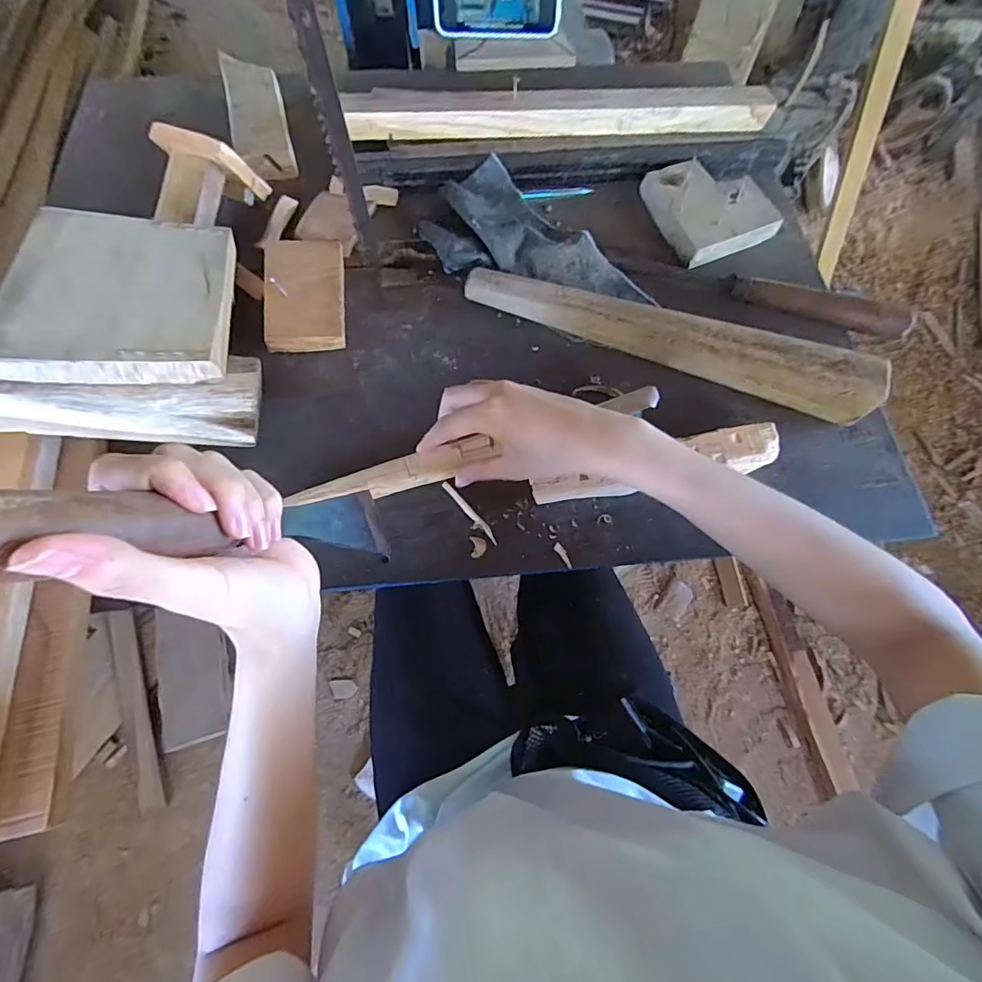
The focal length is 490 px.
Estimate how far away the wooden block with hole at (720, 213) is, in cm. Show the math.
Edge pixels: (660, 233), (756, 183)
Actual size ≈ 11.4 cm
Apparent size = √((756 − 660)² + (233 − 183)²) = 108 px
Distance = focal length × actual size ÷ apparent size = 490 × 11.4 ÷ 108 = 51.7 cm
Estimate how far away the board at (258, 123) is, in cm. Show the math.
Edge pixels: (244, 61), (270, 181)
Actual size ≈ 13.6 cm
Apparent size = √((270 − 244)² + (181 − 61)²) = 123 px
Distance = focal length × actual size ÷ apparent size = 490 × 13.6 ÷ 123 = 54.2 cm
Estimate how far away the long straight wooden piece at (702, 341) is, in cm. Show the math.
Edge pixels: (466, 298), (890, 392)
Actual size ≈ 38.6 cm
Apparent size = √((890 − 466)² + (392 − 298)²) = 434 px
Distance = focal length × actual size ÷ apparent size = 490 × 38.6 ÷ 434 = 43.6 cm
